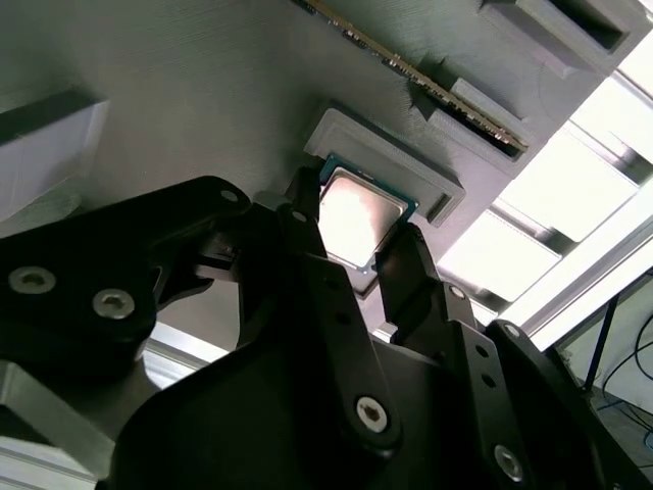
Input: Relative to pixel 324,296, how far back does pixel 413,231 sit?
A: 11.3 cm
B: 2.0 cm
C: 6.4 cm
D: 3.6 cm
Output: C
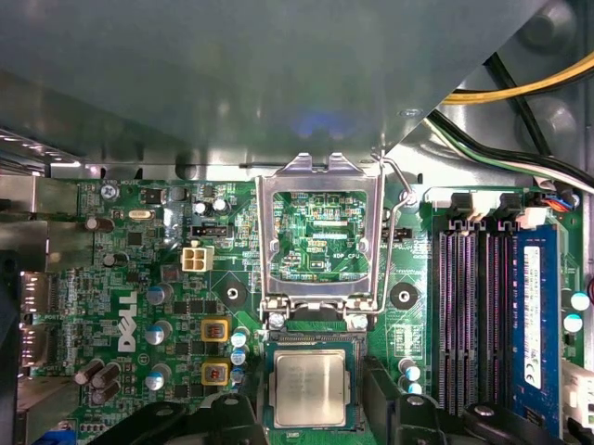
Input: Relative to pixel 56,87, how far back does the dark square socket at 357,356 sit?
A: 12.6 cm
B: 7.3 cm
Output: B
